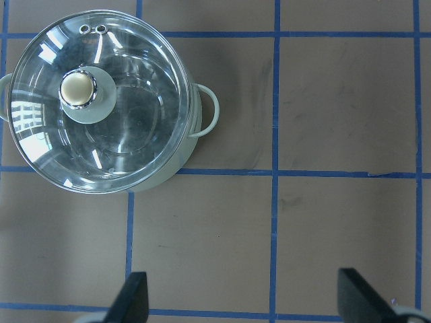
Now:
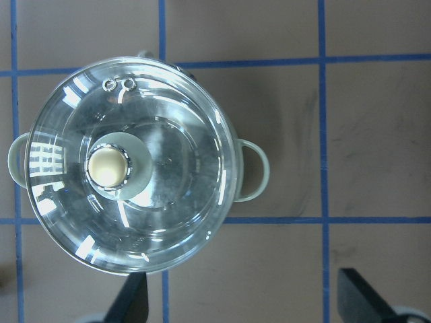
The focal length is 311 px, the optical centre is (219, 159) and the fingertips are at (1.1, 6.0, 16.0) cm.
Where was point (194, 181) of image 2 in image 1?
[160, 126]
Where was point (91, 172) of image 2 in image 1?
[62, 91]
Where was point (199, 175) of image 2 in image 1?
[164, 120]
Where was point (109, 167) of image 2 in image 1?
[77, 88]
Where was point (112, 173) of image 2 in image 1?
[79, 93]
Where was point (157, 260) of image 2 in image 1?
[119, 184]
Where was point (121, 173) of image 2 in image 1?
[87, 95]
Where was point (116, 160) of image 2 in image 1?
[84, 83]
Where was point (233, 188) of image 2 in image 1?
[186, 122]
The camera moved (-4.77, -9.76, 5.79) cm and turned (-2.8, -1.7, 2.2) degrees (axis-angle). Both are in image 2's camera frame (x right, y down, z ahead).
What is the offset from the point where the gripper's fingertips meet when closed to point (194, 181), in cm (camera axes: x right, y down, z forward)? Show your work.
Same point in image 1: (160, 126)
Lens distortion: small
Corrected for the turn = (160, 126) rotated by (2.8, 1.7, -2.2) degrees = (168, 113)
Parallax in y = 113 - 181 = -68 px
Pixels from centre = 113 - 159 = -46 px
Depth = (focal length × move down - pixels from centre × move ahead) / parallax = (311 × (-9.76) - (-46) × 5.79) / (-68) = (-3035.36 - (-266.34)) / (-68) = -2769.02 / (-68) = 40.7 cm
Right of the camera = (x - centre x) × depth / focal length = (194 - 219) × 40.7 / 311 = -3.3 cm
Down from the camera = (y - centre y) × depth / focal length = (181 - 159) × 40.7 / 311 = 2.9 cm
From the fingertips = (right, down, depth) - fingertips = (-3.3, 2.9, 40.7) - (1.1, 6.0, 16.0) = (-4.4, -3.1, 24.7) cm
Between the fingers? no
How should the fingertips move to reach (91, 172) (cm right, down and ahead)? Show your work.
Same point in image 1: (62, 91)
Lens distortion: small
Corrected for the turn = (62, 91) rotated by (2.8, 1.7, -2.2) degrees = (69, 82)
Parallax in y = 82 - 172 = -90 px
Pixels from centre = 82 - 159 = -77 px
Depth = (focal length × move down - pixels from centre × move ahead) / parallax = (311 × (-9.76) - (-77) × 5.79) / (-90) = (-3035.36 - (-445.83)) / (-90) = -2589.53 / (-90) = 28.8 cm
Right of the camera = (x - centre x) × depth / focal length = (91 - 219) × 28.8 / 311 = -11.9 cm
Down from the camera = (y - centre y) × depth / focal length = (172 - 159) × 28.8 / 311 = 1.2 cm
From the fingertips = (right, down, depth) - fingertips = (-11.9, 1.2, 28.8) - (1.1, 6.0, 16.0) = (-13.0, -4.8, 12.8) cm
Between the fingers? no
